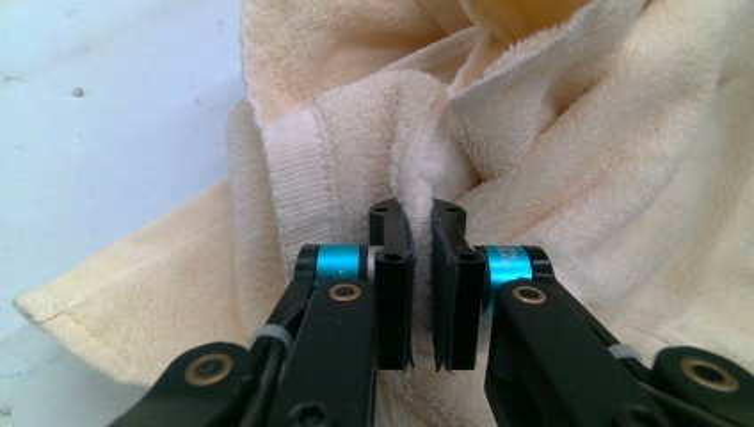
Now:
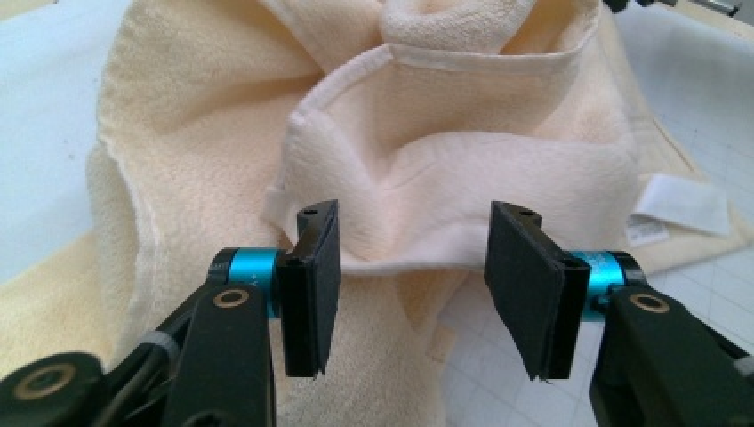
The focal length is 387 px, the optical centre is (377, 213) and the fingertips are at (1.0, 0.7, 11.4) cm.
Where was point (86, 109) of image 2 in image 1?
[212, 54]
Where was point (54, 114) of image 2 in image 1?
[181, 56]
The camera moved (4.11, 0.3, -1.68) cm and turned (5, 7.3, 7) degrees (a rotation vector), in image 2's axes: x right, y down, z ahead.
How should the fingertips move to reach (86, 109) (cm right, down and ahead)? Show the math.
In image 1: (212, 54)
Lens distortion: small
Corrected for the turn = (212, 54) rotated by (-5, -7.3, -7) degrees = (139, 108)
Shift in x = 139 − 86 = 53 px
Pixels from centre = 139 − 377 = -238 px
Depth = (focal length × move right − pixels from centre × move ahead) / shift = (387 × 4.11 − (-238) × (-1.68)) / 53 = (1590.57 − 399.84) / 53 = 1190.73 / 53 = 22.5 cm
Right of the camera ≈ -17.1 cm
Down from the camera ≈ -6.1 cm
Offset = (right, down, depth) − fingertips = (-17.1, -6.1, 22.5) − (1.0, 0.7, 11.4) = (-18.1, -6.8, 11.1) cm
Is that point where the fingertips would close? no
